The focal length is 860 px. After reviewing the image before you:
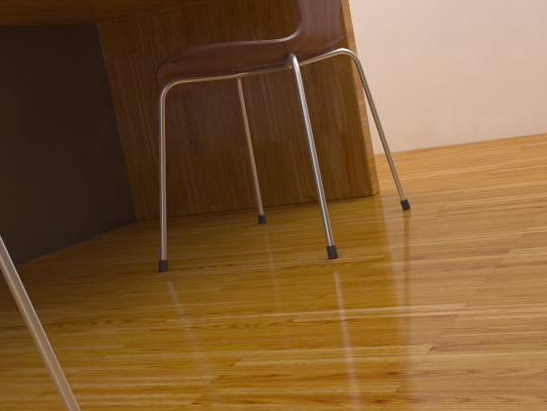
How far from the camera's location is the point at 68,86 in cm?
230

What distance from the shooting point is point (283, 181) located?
2.26 m

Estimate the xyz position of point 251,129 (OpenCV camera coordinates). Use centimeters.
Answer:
(-6, -20, 227)

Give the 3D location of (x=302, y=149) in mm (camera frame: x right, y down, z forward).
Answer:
(75, -142, 2215)

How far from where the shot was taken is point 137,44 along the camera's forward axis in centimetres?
238

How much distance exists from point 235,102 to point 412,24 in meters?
0.99

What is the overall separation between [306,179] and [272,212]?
127 mm

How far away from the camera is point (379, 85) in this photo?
309cm

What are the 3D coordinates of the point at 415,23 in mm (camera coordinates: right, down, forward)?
(497, -635, 2979)

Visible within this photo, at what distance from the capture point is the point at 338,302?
1226 mm

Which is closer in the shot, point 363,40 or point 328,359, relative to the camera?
point 328,359

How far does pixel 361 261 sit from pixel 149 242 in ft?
2.48

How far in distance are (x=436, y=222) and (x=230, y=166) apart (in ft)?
2.61

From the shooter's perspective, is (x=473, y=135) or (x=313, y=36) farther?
(x=473, y=135)

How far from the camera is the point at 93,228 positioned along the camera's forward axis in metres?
2.34

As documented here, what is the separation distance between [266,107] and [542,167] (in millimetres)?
719

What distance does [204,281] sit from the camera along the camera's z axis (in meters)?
1.53

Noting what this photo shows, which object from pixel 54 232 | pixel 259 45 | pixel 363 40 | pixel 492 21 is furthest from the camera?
pixel 363 40

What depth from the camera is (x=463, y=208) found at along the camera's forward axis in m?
1.76

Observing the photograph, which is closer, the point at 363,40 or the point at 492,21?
the point at 492,21

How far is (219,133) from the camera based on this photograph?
7.60 ft

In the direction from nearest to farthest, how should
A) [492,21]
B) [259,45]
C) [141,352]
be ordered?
1. [141,352]
2. [259,45]
3. [492,21]

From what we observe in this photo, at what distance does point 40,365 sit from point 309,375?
0.43m
